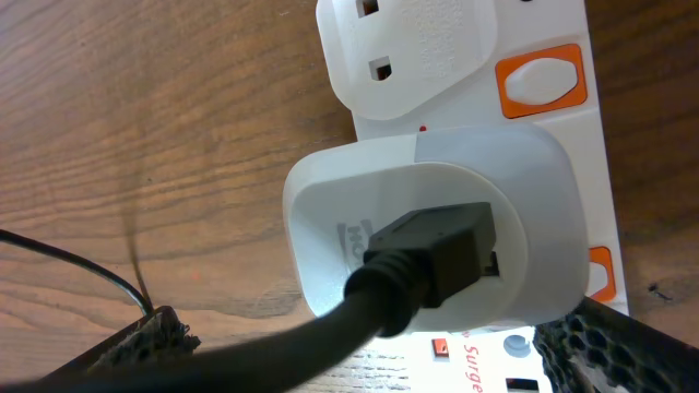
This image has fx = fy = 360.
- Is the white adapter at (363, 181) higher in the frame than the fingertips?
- Yes.
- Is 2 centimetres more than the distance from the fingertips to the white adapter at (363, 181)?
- No.
